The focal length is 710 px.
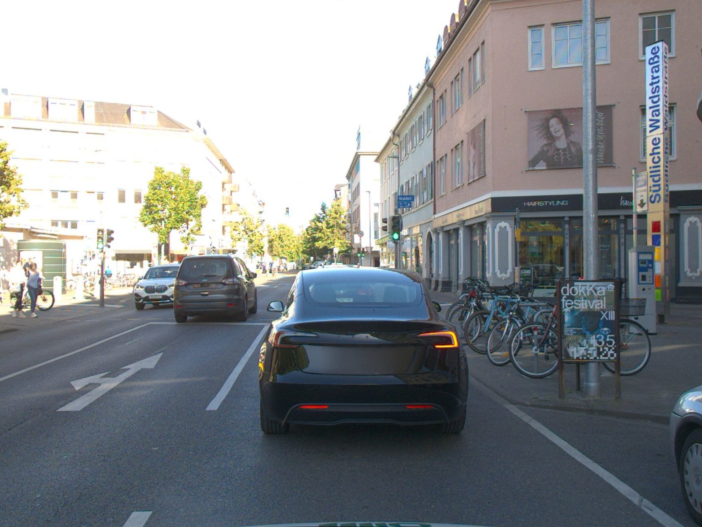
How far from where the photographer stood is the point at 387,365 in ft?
18.4

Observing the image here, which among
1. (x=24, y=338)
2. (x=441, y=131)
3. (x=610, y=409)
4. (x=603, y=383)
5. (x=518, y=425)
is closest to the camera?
(x=518, y=425)

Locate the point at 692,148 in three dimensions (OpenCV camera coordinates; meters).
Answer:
(11.87, -3.82, 24.83)

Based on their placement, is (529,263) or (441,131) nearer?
(529,263)

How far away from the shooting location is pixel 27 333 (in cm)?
1727

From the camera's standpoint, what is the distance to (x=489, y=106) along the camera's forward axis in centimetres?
2744

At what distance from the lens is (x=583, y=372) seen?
333 inches

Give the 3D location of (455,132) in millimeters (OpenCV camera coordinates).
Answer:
(4957, -5899, 33628)

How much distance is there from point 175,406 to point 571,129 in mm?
21894

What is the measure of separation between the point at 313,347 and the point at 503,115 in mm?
22790

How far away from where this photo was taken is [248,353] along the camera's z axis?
1204 cm

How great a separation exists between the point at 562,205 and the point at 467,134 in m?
6.48

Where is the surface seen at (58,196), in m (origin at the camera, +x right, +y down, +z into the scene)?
(-32.19, -7.02, 77.37)

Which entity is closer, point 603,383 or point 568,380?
point 603,383

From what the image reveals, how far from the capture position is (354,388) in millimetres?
5464

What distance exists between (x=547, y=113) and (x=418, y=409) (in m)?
22.7

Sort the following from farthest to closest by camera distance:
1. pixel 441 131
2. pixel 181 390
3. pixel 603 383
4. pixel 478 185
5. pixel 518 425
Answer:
pixel 441 131
pixel 478 185
pixel 181 390
pixel 603 383
pixel 518 425

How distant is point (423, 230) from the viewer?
4349 centimetres

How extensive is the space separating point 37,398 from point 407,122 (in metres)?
43.1

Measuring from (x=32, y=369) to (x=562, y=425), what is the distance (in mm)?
7791

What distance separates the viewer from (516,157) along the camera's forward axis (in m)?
26.6

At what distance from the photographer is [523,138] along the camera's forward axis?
26573mm

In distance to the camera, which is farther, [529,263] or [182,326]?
[529,263]
